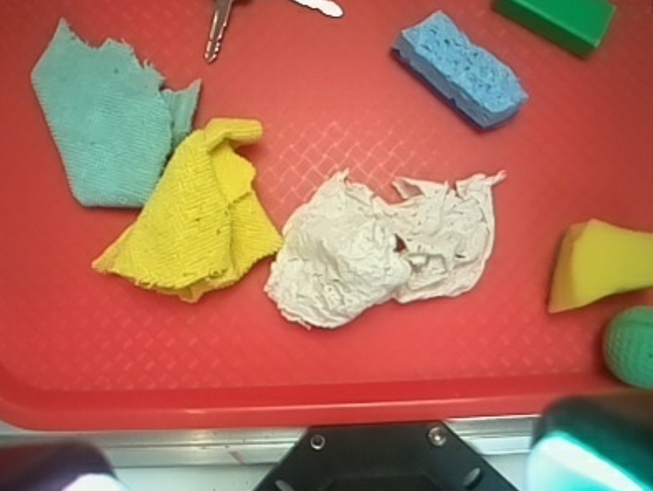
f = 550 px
Q: Can you tell me which is farther away, pixel (45,103) or the yellow cloth @ (192,212)?
A: Pixel (45,103)
Q: What depth does the camera see pixel (548,66) at?
A: 30.1 centimeters
Q: What depth does the camera see the paper towel @ (381,247) at?
A: 26.6 centimeters
